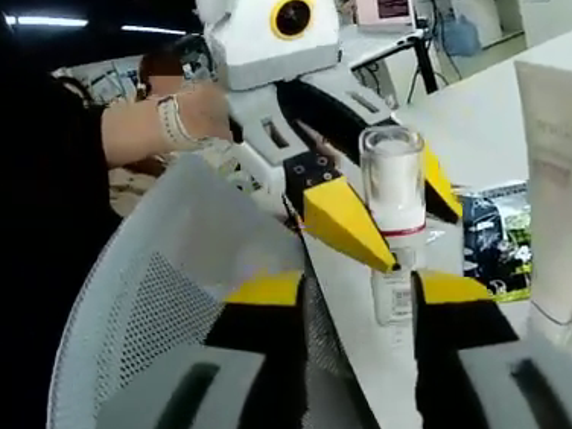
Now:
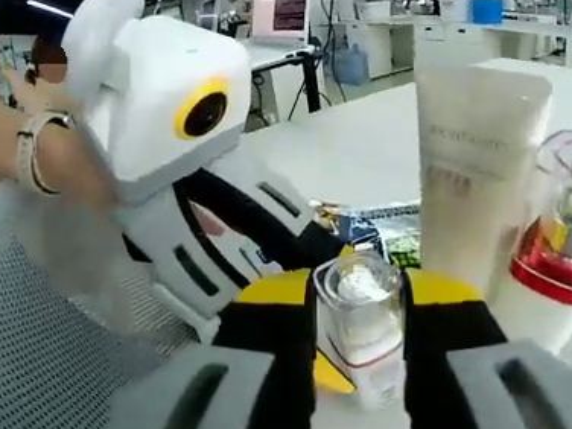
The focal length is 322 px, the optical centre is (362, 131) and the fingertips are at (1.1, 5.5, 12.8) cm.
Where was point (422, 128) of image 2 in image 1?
[526, 119]
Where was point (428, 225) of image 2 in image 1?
[536, 211]
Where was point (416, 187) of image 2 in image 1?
[526, 171]
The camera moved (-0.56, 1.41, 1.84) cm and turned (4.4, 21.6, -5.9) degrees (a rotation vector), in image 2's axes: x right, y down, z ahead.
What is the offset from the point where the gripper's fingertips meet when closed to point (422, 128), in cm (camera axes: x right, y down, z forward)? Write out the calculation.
Same point in image 1: (526, 119)
Lens distortion: too large to triangulate
Depth ≈ 13.5 cm
Right of the camera = (x - centre x) · depth / focal length = (422 - 362) · 13.5 / 322 = 2.5 cm
Down from the camera = (y - centre y) · depth / focal length = (128 - 131) · 13.5 / 322 = -0.1 cm
Offset = (right, down, depth) - fingertips = (2.5, -0.1, 13.5) - (1.1, 5.5, 12.8) = (1.4, -5.6, 0.7) cm
Between the fingers? no
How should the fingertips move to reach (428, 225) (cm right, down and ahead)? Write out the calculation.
Same point in image 1: (536, 211)
Lens distortion: too large to triangulate
Depth ≈ 14.0 cm
Right of the camera ≈ 3.0 cm
Down from the camera ≈ 4.3 cm
Offset = (right, down, depth) - fingertips = (3.0, 4.3, 14.0) - (1.1, 5.5, 12.8) = (1.9, -1.2, 1.2) cm
Between the fingers? maybe
